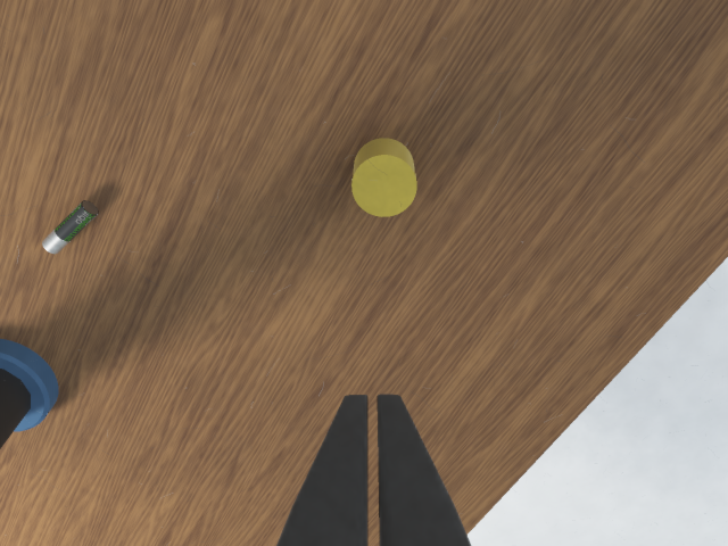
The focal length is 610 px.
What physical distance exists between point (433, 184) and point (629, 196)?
14.5 cm

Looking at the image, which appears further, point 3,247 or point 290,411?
point 290,411

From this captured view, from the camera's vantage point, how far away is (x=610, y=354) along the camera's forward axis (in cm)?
51.7

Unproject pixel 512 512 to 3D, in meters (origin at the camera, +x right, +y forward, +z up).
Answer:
(0.380, 1.562, -0.613)

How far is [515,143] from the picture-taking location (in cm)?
43.4

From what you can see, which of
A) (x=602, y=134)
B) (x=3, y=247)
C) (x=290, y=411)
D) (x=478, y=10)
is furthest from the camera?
(x=290, y=411)

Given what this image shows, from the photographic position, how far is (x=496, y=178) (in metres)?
0.446

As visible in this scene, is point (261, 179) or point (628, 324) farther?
point (628, 324)

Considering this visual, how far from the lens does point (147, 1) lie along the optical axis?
39.6cm

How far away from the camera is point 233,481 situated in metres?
0.596

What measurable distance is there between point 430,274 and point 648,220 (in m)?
0.169

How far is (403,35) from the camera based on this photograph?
1.320 ft

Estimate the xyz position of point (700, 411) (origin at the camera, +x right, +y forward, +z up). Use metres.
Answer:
(0.769, 1.396, -0.316)

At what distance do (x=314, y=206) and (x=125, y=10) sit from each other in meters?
0.180

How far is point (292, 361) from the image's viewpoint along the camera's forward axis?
1.730 ft

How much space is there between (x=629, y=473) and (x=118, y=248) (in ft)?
4.627

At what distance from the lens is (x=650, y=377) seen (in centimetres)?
135.4

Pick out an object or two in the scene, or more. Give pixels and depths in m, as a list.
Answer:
- cylinder (383, 178): 0.406 m
- battery (69, 226): 0.456 m
